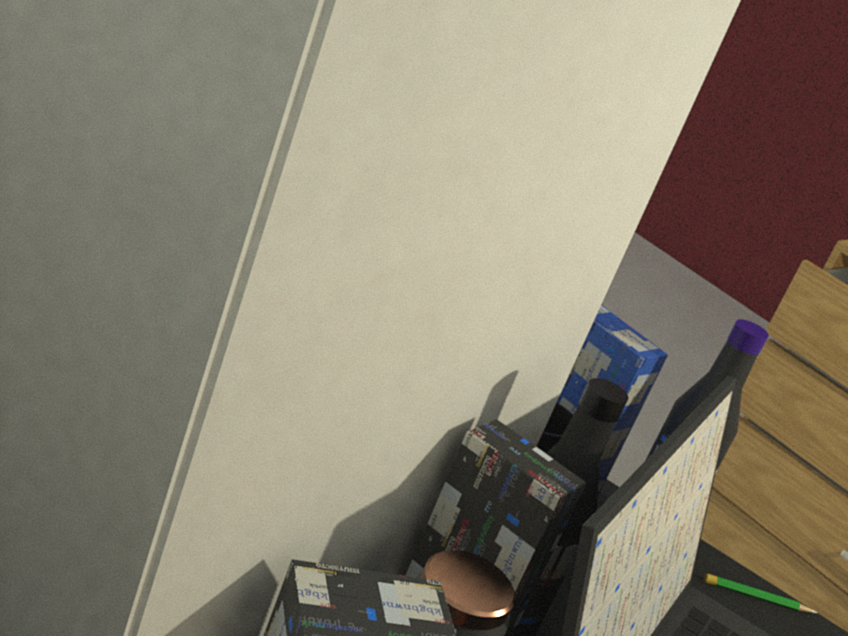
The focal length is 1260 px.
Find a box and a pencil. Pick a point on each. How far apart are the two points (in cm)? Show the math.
Box: pixel (502, 508), depth ≈ 84.4 cm
Pencil: pixel (755, 593), depth ≈ 114.2 cm
Gap in the image plane ≈ 27.6 cm
Depth gap = 114.2 - 84.4 = 29.8 cm
Distance = sqrt(gap in the image plane^2 + depth gap^2) = sqrt(27.6^2 + 29.8^2) = 40.6 cm
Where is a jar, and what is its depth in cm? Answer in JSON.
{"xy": [473, 592], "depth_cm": 78.4}
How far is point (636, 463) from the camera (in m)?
2.750
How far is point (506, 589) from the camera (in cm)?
79.9
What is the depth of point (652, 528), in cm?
90.8
